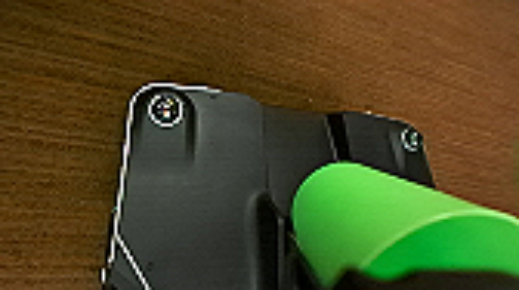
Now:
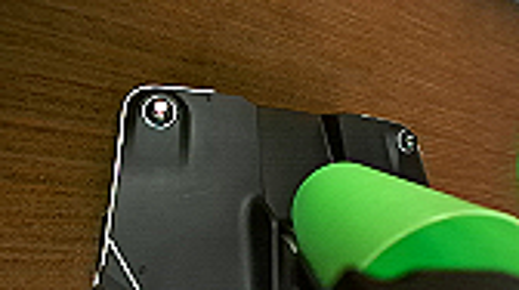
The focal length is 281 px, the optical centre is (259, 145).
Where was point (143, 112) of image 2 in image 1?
[149, 110]
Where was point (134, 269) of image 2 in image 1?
[143, 266]
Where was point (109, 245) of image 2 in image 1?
[117, 240]
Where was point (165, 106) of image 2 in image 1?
[171, 103]
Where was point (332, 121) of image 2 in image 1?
[337, 121]
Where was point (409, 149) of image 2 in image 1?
[414, 148]
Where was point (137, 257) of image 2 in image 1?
[145, 254]
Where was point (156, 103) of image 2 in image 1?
[161, 100]
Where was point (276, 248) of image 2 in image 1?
[282, 245]
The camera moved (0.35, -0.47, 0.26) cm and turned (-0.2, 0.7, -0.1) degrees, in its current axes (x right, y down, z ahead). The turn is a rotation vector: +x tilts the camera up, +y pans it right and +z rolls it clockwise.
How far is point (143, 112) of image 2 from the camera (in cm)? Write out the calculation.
Match in image 1: (149, 110)
Lens distortion: small
With the camera's turn undone = (149, 110) rotated by (0.2, -0.7, 0.1) degrees = (145, 109)
Shift in y = 109 − 112 = -3 px, too small to triangulate
Estimated depth ≈ 44.6 cm
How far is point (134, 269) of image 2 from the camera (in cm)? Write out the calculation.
Match in image 1: (143, 266)
Lens distortion: small
With the camera's turn undone = (143, 266) rotated by (0.2, -0.7, 0.1) degrees = (139, 265)
Shift in x = 139 − 134 = 5 px, too small to triangulate
Estimated depth ≈ 37.1 cm
